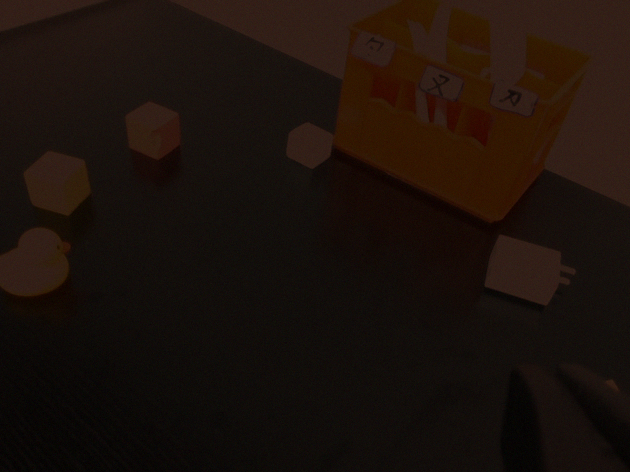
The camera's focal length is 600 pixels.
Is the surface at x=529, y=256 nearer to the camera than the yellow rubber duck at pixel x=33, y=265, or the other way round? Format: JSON {"estimate": "yellow rubber duck at pixel x=33, y=265"}
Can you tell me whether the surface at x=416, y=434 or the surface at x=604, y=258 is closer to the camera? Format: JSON {"estimate": "surface at x=416, y=434"}
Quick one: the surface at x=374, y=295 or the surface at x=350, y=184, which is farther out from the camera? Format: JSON {"estimate": "surface at x=350, y=184"}
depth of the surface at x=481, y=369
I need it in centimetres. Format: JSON {"estimate_cm": 44.7}
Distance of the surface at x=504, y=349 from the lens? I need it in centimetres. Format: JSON {"estimate_cm": 46.4}
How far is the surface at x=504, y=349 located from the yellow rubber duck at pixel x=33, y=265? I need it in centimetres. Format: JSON {"estimate_cm": 35.6}
